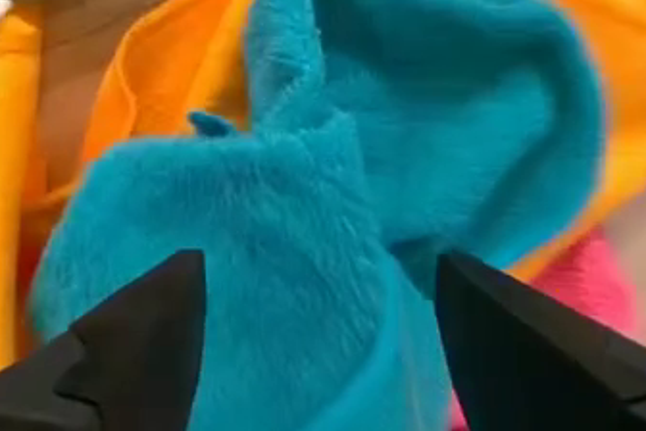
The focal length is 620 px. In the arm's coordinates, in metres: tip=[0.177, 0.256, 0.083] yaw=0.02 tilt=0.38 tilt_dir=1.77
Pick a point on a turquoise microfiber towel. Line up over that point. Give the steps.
Turquoise microfiber towel: pixel (323, 208)
Spot straight below the gripper: (326, 261)
Offset right in the picture ≈ -0.001 m
Offset up in the picture ≈ 0.012 m
Picture right, in the arm's axes = (cos(yaw), sin(yaw)) = (cos(0.02), sin(0.02)) = (1.000, 0.020)
Picture up, in the arm's axes = (-sin(yaw), cos(yaw)) = (-0.020, 1.000)
Move = offset right × picture right + offset up × picture up = -0.001 × (1.000, 0.020) + 0.012 × (-0.020, 1.000) = (-0.001, 0.012) m
Target = tip + move = (0.177, 0.256) + (-0.001, 0.012) = (0.176, 0.268) m
Distance to move = √((-0.001)² + 0.012²) = 0.012 m
Lined up before moving (within 0.02 m)? 0.012 < 0.02, so yes
